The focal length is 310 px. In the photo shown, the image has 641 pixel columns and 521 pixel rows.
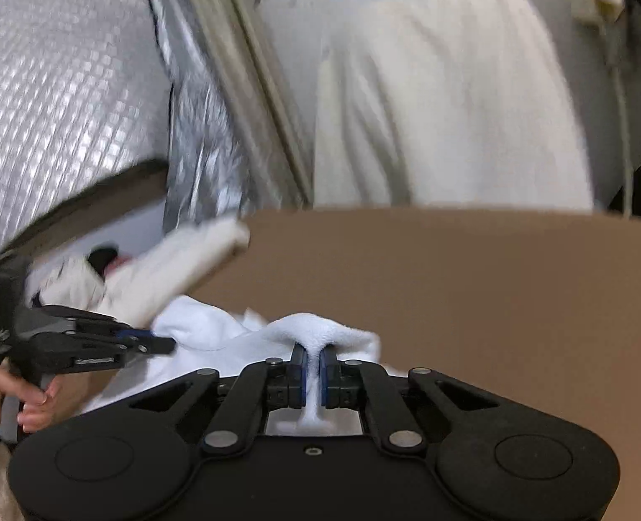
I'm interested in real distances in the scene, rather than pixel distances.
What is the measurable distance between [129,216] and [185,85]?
56.2 centimetres

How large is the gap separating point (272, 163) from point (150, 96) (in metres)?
0.57

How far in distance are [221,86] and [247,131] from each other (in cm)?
22.6

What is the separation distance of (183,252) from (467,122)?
2.219ft

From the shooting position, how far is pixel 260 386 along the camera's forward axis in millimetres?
81

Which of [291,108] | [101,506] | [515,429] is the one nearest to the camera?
[101,506]

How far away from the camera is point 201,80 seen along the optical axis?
103.4 cm

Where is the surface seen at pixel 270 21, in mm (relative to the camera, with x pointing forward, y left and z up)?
(1163, 227, 1142)

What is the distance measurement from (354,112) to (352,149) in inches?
4.38

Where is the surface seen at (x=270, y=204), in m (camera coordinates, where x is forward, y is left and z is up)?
(1.286, 0.207, 0.233)

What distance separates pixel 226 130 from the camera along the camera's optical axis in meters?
1.12

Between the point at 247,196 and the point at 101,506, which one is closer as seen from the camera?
the point at 101,506

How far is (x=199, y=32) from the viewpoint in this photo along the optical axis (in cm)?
98.6

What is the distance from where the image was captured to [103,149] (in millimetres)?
792

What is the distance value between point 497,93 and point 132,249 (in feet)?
4.05

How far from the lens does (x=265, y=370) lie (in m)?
0.09

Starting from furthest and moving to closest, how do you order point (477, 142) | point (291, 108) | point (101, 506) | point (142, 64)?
point (291, 108) → point (142, 64) → point (477, 142) → point (101, 506)

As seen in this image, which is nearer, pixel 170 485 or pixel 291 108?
pixel 170 485

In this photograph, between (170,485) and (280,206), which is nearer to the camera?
(170,485)

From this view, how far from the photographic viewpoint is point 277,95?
118.8cm

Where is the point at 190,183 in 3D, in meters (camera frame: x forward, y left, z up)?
(1.099, 0.493, 0.298)

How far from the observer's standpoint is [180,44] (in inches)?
38.48

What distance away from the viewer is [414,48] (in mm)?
617
